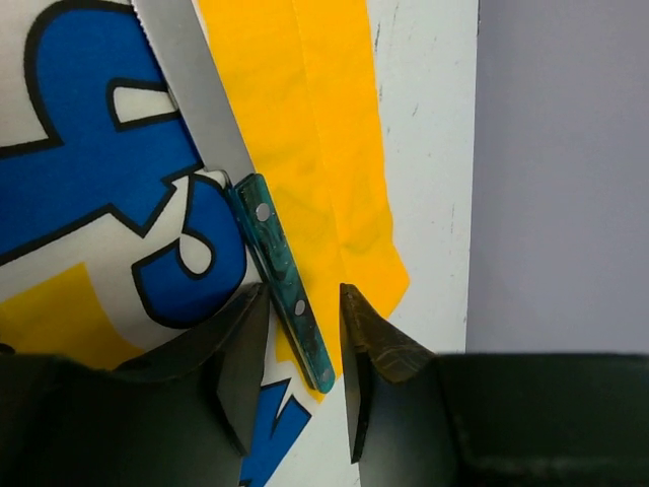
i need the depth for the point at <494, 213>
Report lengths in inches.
About 16.0 inches.
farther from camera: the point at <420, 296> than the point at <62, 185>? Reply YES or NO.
YES.
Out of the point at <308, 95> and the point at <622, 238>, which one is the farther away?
The point at <622, 238>.
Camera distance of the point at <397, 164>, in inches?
About 9.0 inches.
